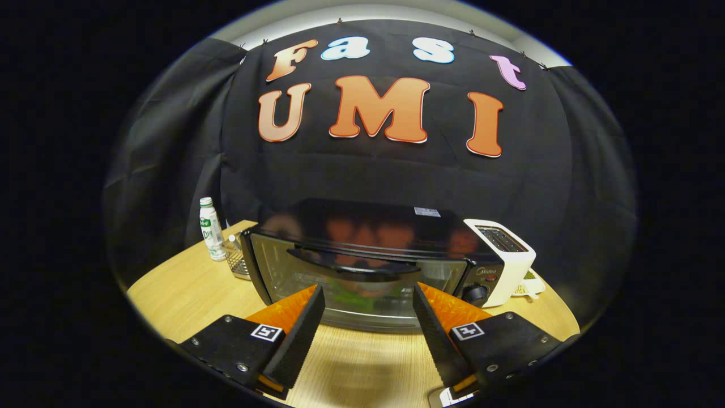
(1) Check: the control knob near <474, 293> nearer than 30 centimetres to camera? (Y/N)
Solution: Y
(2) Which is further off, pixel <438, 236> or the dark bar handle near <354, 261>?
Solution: The more distant is pixel <438, 236>.
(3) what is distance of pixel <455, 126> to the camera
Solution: It's about 50.7 centimetres away.
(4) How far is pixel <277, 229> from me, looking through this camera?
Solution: It's about 20.2 centimetres away.
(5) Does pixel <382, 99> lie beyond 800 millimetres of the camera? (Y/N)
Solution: N
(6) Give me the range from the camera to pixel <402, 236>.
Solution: Its depth is about 21.7 centimetres.
